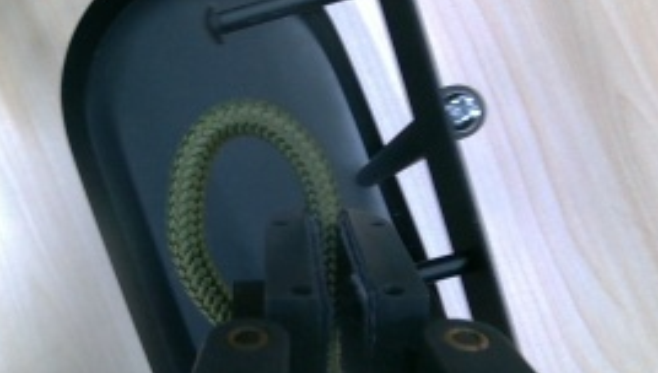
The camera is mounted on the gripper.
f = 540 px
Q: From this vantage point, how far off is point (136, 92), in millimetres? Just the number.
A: 300
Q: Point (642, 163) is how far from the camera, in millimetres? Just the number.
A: 312
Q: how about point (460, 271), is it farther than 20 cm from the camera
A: nope
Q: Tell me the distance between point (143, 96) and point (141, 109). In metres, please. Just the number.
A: 0.007
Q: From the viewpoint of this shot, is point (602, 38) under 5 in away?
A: nope
